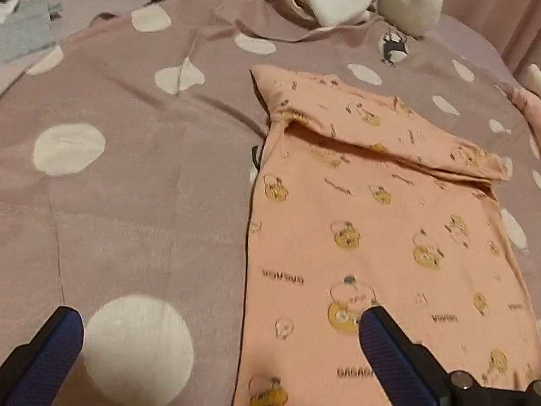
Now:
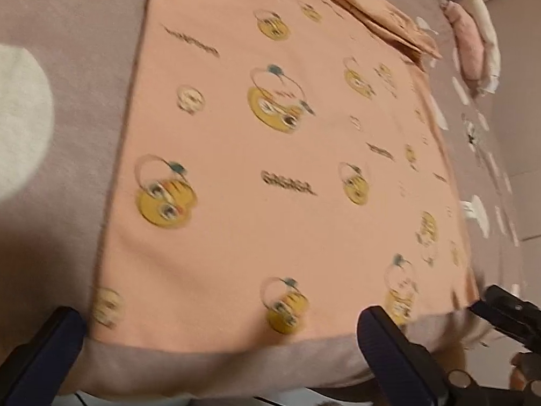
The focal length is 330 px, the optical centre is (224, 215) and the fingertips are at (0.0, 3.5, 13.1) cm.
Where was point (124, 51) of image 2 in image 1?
[236, 296]
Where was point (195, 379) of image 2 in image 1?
out of view
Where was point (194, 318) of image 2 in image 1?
out of view
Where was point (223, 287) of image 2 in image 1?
out of view
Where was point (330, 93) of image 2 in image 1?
[397, 282]
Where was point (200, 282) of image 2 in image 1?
out of view
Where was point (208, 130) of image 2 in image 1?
[296, 348]
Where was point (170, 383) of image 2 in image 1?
out of view
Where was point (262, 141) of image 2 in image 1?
[338, 346]
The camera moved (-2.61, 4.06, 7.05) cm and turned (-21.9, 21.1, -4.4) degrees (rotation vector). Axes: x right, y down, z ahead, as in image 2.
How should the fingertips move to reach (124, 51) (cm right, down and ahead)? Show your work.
Same point in image 1: (236, 296)
Lens distortion: too large to triangulate
Depth by eye: about 12.4 cm
Right of the camera: about -4.3 cm
Down from the camera: about -7.0 cm
Offset = (right, down, depth) - fingertips = (-4.3, -7.0, 12.4) - (0.0, 3.5, 13.1) = (-4.3, -10.5, -0.7) cm
If I closed now, would that point be between the fingertips? no
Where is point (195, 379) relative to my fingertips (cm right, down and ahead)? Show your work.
Same point in image 1: out of view, so can't triangulate
Depth by eye: about 11.9 cm
Right of the camera: about -1.2 cm
Down from the camera: about 6.5 cm
Offset = (right, down, depth) - fingertips = (-1.2, 6.5, 11.9) - (0.0, 3.5, 13.1) = (-1.2, 3.0, -1.2) cm
If I closed now, would that point be between the fingertips? no
